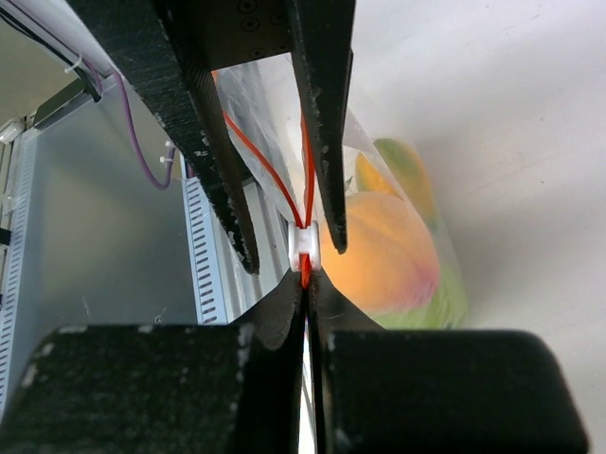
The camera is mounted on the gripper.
Judging by depth only, is point (561, 270) nearer to the viewer than point (169, 80)?
A: No
B: Yes
Answer:
A
Estimate the distance from the camera to point (549, 200).
A: 574 mm
B: 983 mm
C: 1684 mm
D: 335 mm
Answer:
D
Tell me the distance between point (260, 191) and point (433, 193).
A: 209 mm
B: 113 mm
C: 389 mm
Answer:
A
From the camera's point of view, is point (18, 365) or point (579, 228) farther away?
A: point (579, 228)
B: point (18, 365)
Answer:
B
From where this photo was taken, how far away is point (260, 191)?
A: 925 mm
B: 470 mm
Answer:
B
